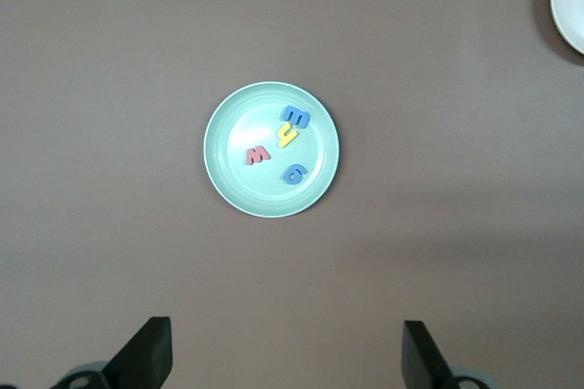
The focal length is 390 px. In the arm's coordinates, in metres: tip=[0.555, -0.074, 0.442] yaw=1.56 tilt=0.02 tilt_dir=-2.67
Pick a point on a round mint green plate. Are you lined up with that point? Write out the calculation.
Round mint green plate: pixel (276, 186)
Where the gripper would land: (309, 212)
Error right in the image ≈ -0.049 m
Error up in the image ≈ 0.040 m
Image right, in the arm's axes = (cos(yaw), sin(yaw)) = (cos(1.56), sin(1.56)) = (0.011, 1.000)
Image up, in the arm's axes = (-sin(yaw), cos(yaw)) = (-1.000, 0.011)
Move = error right × image right + error up × image up = -0.049 × (0.011, 1.000) + 0.040 × (-1.000, 0.011) = (-0.041, -0.049) m
New position = tip + move = (0.555, -0.074) + (-0.041, -0.049) = (0.514, -0.123) m
Distance to move = √((-0.041)² + (-0.049)²) = 0.064 m
Lined up (within 0.02 m)? 0.064 ≥ 0.02, so no
